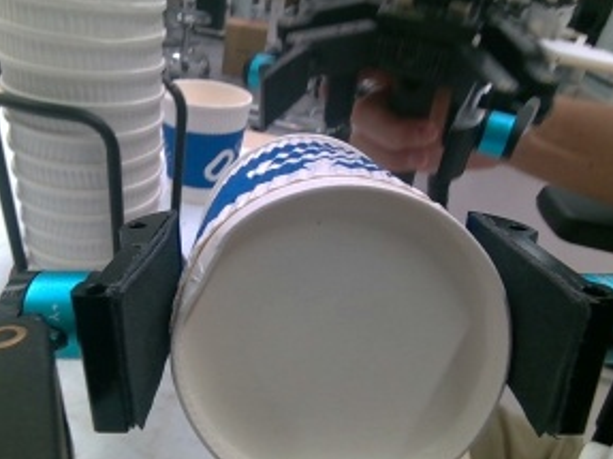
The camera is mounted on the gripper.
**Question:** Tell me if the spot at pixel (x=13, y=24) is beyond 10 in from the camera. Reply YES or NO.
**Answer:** NO

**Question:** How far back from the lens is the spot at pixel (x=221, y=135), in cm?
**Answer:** 37.2 cm, roughly.

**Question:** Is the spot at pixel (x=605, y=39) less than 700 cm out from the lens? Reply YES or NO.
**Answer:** YES

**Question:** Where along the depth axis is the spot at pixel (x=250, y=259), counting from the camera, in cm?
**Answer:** Approximately 7.6 cm.

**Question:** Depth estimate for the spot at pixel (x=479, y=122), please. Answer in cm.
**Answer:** That's 17.6 cm.

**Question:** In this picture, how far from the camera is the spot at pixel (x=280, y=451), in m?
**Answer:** It's roughly 0.083 m from the lens.

